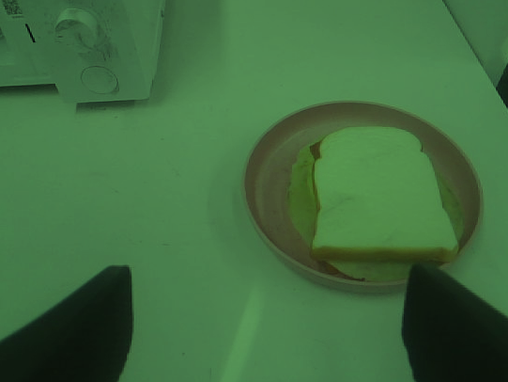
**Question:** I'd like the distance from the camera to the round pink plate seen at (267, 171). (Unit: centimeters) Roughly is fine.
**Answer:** 45 cm.

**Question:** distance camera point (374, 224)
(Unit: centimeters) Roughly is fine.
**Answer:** 36 cm.

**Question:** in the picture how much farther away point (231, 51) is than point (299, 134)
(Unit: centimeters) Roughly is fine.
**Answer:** 12 cm.

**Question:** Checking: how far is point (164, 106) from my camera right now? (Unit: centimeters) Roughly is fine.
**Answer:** 53 cm.

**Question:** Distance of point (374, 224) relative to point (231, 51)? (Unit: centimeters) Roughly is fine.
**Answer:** 33 cm.

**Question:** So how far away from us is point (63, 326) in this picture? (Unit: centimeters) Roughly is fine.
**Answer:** 9 cm.

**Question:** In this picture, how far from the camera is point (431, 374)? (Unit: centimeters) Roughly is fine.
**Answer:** 11 cm.

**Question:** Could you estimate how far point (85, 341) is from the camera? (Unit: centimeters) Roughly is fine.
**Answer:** 9 cm.

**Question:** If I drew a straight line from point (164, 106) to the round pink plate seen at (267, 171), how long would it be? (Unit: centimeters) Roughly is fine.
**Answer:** 16 cm.

